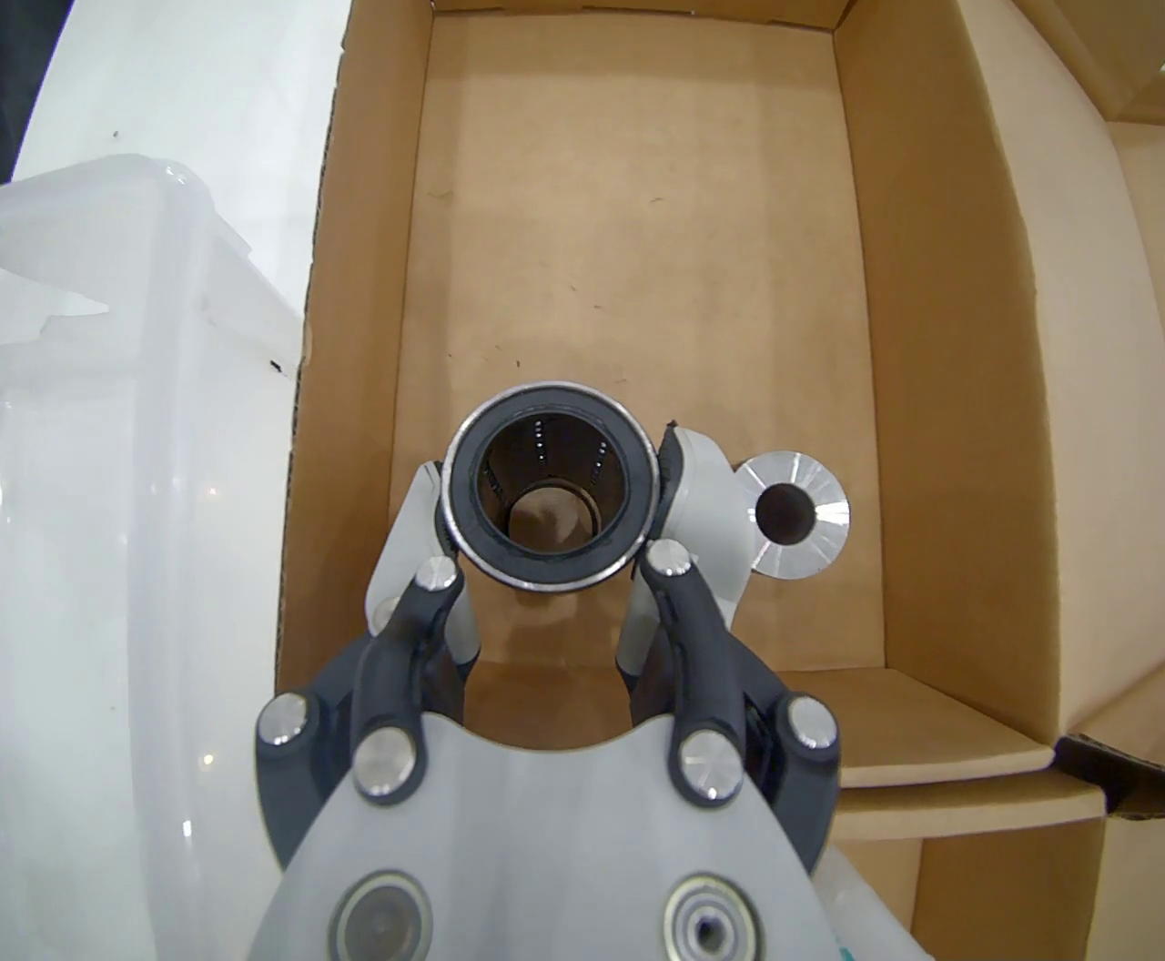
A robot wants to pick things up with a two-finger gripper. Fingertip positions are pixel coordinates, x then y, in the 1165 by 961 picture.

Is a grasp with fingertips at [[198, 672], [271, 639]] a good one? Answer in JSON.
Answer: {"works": true}

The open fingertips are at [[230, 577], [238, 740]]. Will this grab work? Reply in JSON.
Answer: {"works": true}

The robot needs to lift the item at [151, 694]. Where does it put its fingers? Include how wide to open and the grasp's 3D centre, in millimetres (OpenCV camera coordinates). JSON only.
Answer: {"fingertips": [[183, 675], [287, 642]], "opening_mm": 32, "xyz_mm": [-93, 54, 115]}

